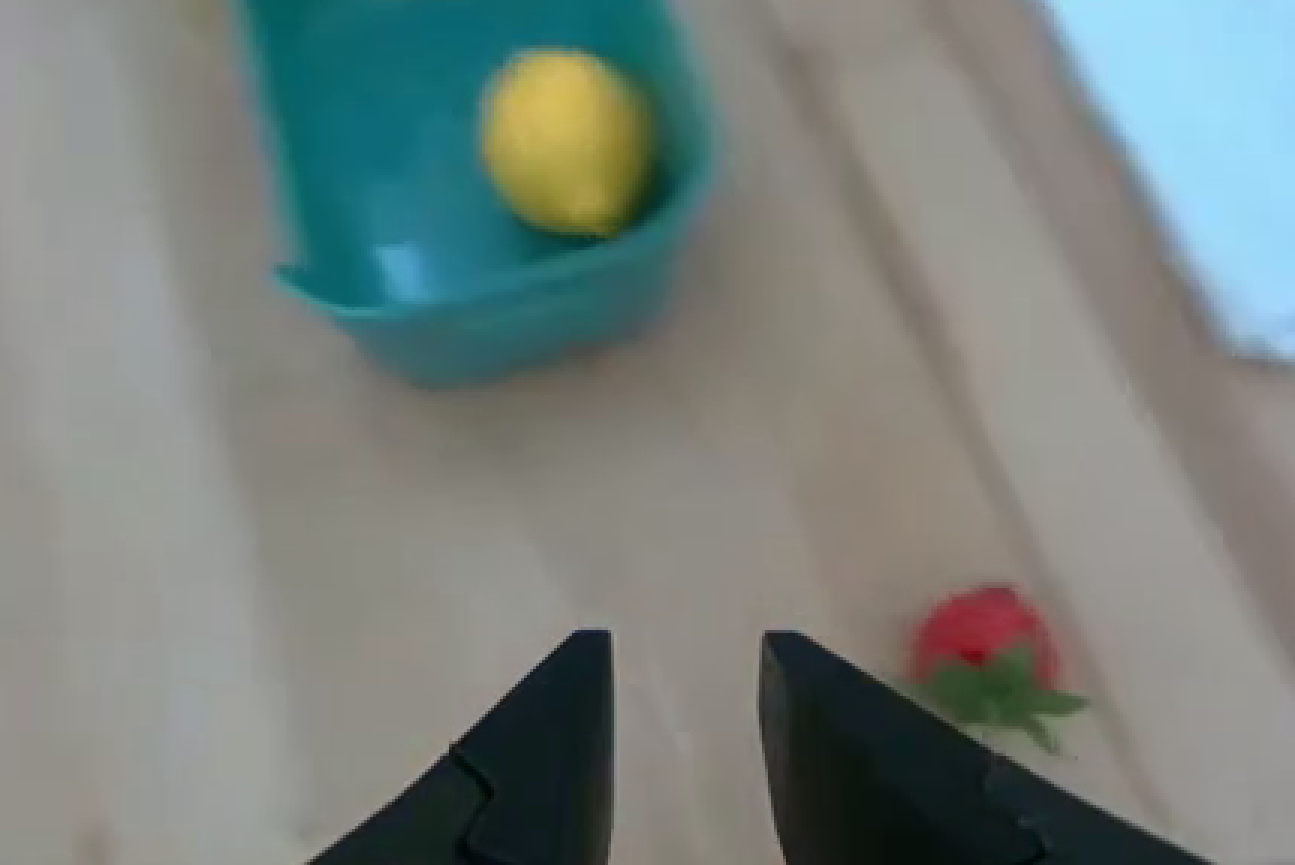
Horizontal move in the image needed to bring the strawberry seen at x=980, y=652 to the tub seen at x=386, y=263: left.
In this shot, the vertical image direction of the lemon with respect to the strawberry seen at x=980, y=652 is up.
If the strawberry seen at x=980, y=652 were picked up and set down at the lemon, it would have traveled across the image to the left.
In image terms, the vertical direction the tub seen at x=386, y=263 must move to reach the strawberry seen at x=980, y=652 is down.
